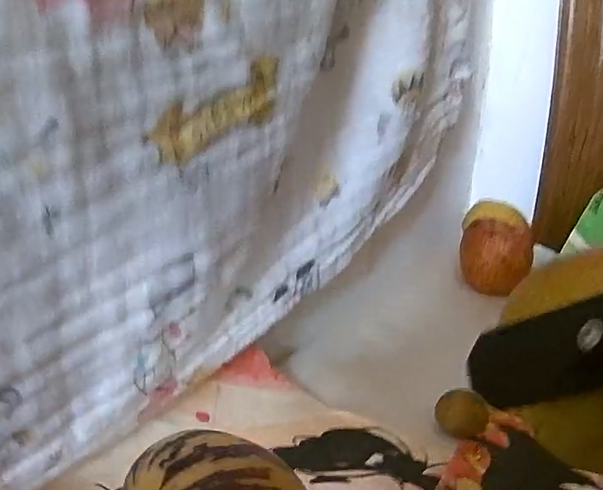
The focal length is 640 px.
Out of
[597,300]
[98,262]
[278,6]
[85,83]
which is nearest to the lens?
[597,300]

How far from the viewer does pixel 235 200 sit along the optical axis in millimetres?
256

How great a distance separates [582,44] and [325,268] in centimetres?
37.3

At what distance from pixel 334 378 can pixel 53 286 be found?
217mm

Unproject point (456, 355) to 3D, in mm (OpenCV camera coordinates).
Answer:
(106, 72, 419)

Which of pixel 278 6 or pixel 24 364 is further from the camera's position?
pixel 278 6

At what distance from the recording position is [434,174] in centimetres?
54.4

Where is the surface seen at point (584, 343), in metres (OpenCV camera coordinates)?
(0.053, 0.016, 0.109)

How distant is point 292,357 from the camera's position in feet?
1.261

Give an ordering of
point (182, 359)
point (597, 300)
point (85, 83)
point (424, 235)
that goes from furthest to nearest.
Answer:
point (424, 235), point (182, 359), point (85, 83), point (597, 300)

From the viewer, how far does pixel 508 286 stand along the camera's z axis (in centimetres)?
51.0

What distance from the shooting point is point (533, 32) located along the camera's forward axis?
561mm

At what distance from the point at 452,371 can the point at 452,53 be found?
0.724 feet

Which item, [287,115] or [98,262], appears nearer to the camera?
[98,262]

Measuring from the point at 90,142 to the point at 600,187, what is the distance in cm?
51.4

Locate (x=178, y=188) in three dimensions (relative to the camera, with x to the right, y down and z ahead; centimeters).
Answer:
(-4.4, -2.1, 22.6)

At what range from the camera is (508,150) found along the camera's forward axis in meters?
0.604

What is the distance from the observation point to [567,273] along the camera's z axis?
0.145 metres

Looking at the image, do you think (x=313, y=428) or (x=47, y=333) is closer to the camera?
(x=47, y=333)

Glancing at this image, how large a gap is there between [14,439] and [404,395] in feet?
0.771

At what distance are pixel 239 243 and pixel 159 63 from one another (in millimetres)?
91

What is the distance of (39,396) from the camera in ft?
0.651

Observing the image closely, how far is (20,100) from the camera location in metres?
0.163
